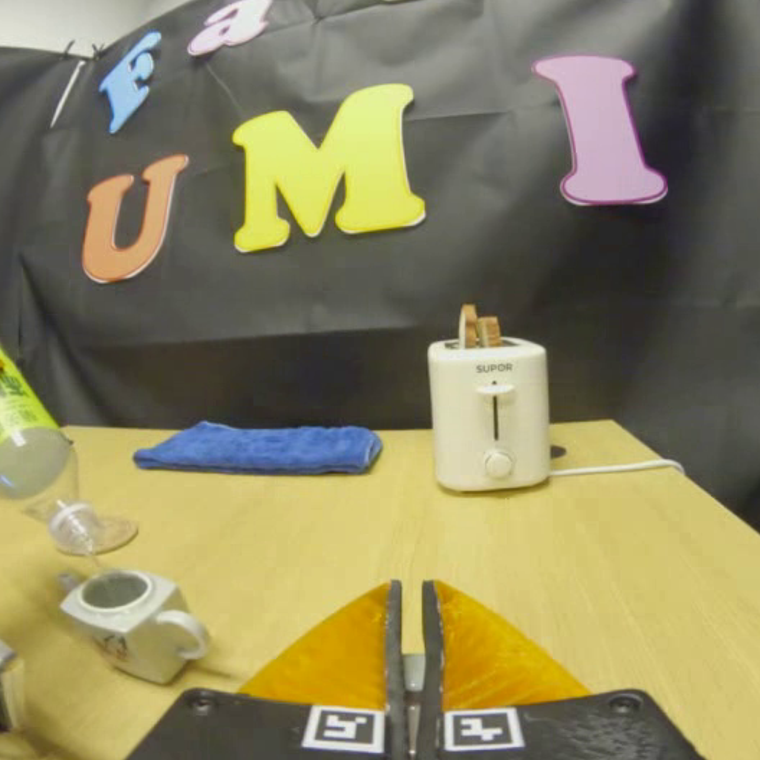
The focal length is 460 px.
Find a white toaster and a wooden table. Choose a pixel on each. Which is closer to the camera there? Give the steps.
White toaster: pixel (488, 413), depth ~ 44.6 cm
Wooden table: pixel (645, 602), depth ~ 23.7 cm
Compare the depths: 23.7 < 44.6
Closer: wooden table
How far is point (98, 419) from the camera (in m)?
0.861
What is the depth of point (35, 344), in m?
0.868
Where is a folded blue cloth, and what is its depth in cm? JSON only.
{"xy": [259, 446], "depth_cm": 59.7}
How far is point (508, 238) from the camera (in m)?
0.619
